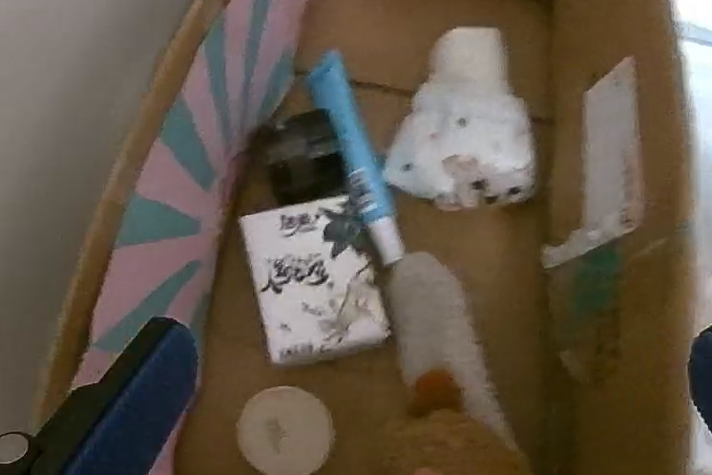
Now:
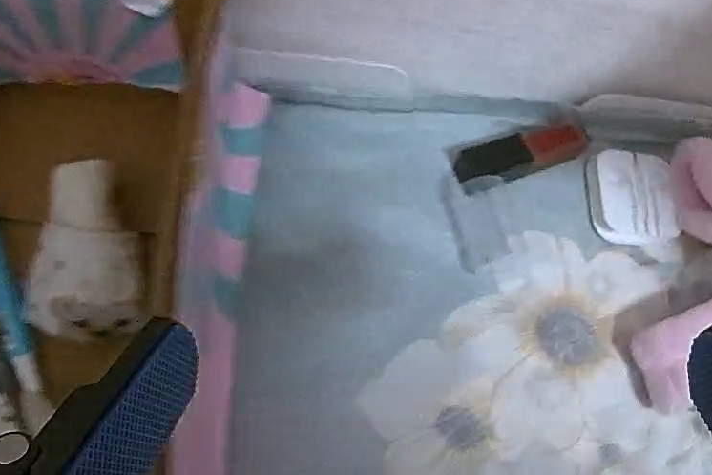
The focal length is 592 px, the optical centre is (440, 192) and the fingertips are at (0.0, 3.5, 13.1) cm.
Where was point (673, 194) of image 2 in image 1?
out of view
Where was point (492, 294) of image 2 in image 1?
out of view
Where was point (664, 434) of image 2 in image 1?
out of view
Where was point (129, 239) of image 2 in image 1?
[524, 111]
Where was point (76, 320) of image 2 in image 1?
[474, 181]
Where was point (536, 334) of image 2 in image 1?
out of view
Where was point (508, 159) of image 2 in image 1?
out of view
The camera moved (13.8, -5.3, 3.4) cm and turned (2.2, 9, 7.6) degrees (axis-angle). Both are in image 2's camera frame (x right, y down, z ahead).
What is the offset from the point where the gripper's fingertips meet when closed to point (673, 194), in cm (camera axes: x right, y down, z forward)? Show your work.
In image 1: out of view, so can't triangulate
Depth by eye ≈ 34.3 cm
Right of the camera ≈ 14.3 cm
Down from the camera ≈ 0.1 cm
Offset = (right, down, depth) - fingertips = (14.3, 0.1, 34.3) - (0.0, 3.5, 13.1) = (14.3, -3.4, 21.2) cm
Is that point where the fingertips would close? no
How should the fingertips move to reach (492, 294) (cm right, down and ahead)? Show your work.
In image 1: out of view, so can't triangulate
Depth by eye ≈ 30.4 cm
Right of the camera = (x - centre x) · depth / focal length = (492 - 440) · 30.4 / 592 = 2.7 cm
Down from the camera = (y - centre y) · depth / focal length = (294 - 192) · 30.4 / 592 = 5.2 cm
Offset = (right, down, depth) - fingertips = (2.7, 5.2, 30.4) - (0.0, 3.5, 13.1) = (2.7, 1.7, 17.3) cm
Is that point where the fingertips would close? no
